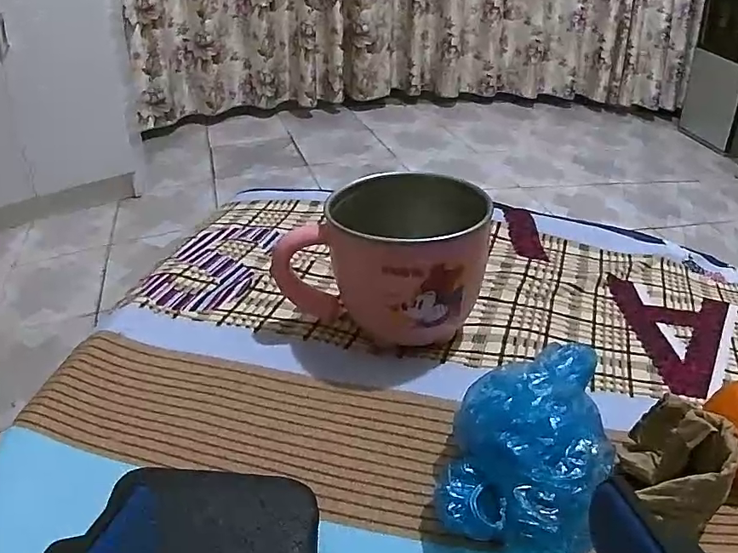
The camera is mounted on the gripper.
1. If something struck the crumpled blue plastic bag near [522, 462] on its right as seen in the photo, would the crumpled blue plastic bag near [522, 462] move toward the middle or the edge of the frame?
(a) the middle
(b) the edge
(a)
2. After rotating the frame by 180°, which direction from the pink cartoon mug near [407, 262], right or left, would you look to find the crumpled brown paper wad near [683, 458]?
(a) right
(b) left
(b)
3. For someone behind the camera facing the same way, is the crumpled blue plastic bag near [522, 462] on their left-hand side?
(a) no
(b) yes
(a)
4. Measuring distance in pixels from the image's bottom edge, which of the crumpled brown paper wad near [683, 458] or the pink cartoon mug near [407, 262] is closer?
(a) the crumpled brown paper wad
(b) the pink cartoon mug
(a)
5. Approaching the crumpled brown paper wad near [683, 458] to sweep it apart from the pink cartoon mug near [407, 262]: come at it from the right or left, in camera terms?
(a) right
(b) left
(b)
